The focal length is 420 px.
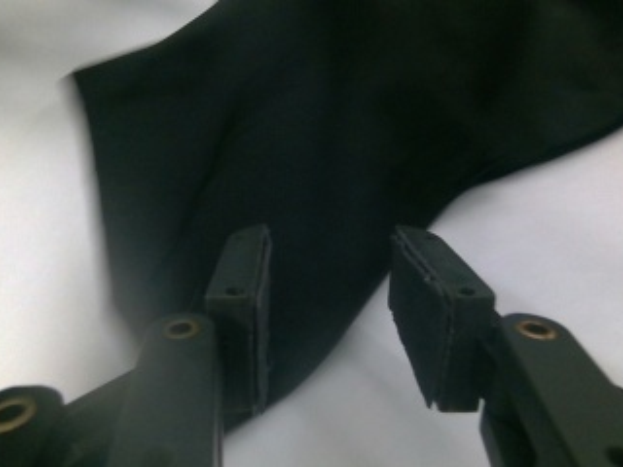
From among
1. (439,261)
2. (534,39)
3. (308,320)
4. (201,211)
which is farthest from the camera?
(534,39)

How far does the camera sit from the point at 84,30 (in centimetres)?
22.4

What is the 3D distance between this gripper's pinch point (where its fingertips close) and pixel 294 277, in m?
0.024

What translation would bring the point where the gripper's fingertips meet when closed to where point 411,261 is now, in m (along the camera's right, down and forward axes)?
(0.016, -0.001, -0.026)

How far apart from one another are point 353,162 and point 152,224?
0.262ft

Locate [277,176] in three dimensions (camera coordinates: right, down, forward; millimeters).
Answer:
(-13, -22, 164)

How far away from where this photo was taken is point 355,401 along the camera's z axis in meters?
0.127

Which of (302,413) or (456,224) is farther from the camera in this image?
(456,224)

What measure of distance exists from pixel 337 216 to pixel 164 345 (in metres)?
0.096

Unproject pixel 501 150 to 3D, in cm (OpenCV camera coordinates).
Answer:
(7.7, -3.4, 17.6)

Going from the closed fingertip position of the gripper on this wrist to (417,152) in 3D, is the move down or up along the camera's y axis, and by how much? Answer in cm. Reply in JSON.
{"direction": "up", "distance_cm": 3.9}

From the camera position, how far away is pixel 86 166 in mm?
175

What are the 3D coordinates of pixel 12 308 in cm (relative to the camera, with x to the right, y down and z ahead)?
(-10.4, 2.6, 14.2)

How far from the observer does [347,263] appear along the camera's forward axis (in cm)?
13.7

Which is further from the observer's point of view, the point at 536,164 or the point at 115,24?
the point at 115,24

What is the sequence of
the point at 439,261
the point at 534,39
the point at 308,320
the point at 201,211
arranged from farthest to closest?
the point at 534,39, the point at 201,211, the point at 308,320, the point at 439,261

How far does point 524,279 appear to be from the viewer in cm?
14.7

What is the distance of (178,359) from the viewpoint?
0.201 feet

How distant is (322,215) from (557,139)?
10.7cm

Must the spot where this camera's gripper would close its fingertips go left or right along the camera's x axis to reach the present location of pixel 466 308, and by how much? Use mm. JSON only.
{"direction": "right", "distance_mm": 22}

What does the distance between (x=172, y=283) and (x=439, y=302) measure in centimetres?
8.9

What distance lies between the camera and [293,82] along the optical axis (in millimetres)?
187

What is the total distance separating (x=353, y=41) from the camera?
199 mm

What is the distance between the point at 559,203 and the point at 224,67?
0.483 feet

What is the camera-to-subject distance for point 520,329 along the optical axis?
6.8cm

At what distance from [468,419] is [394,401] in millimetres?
21
